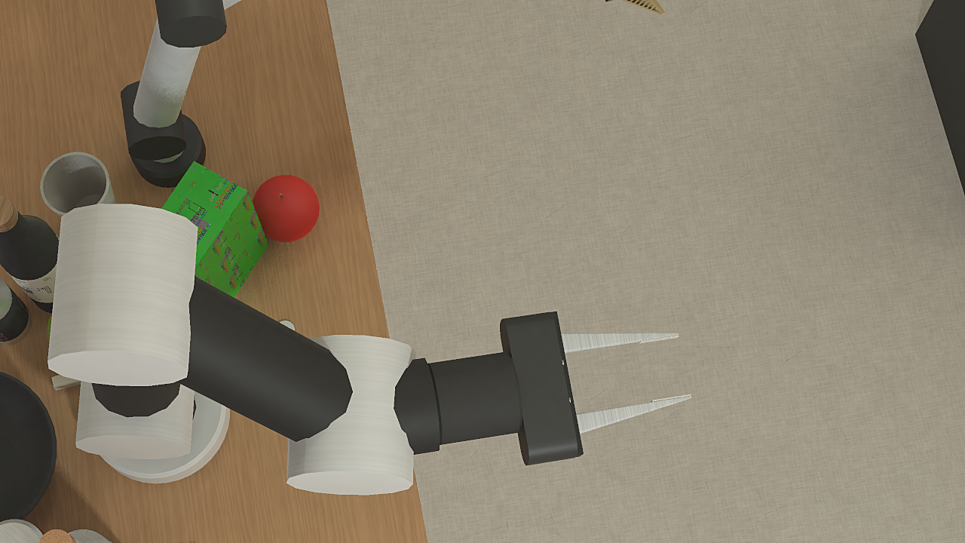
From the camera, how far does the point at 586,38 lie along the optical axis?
2.851 meters

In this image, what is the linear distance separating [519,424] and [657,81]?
148.3 centimetres

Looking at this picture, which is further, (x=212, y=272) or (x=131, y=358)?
(x=212, y=272)

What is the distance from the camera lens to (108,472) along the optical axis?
5.515 feet

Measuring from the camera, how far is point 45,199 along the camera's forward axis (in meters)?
1.676

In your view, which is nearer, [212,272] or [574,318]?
[212,272]

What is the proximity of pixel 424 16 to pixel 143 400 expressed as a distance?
1.517m

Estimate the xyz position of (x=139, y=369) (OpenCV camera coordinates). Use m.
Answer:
(-0.267, 0.076, 1.288)

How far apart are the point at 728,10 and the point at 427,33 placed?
52.4 cm

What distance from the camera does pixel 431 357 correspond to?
105.30 inches

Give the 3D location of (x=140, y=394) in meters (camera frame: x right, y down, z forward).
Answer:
(-0.299, 0.107, 1.443)

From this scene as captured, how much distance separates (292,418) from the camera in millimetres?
1370

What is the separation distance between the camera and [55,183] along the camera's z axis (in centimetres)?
170.9

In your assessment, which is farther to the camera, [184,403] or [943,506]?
[943,506]

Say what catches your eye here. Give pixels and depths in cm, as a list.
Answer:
- cup [75,182]: 173.8 cm
- bottle [29,253]: 158.4 cm

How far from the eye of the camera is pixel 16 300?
1674 mm

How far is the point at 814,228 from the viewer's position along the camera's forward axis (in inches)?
107.89

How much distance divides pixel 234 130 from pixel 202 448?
361 millimetres
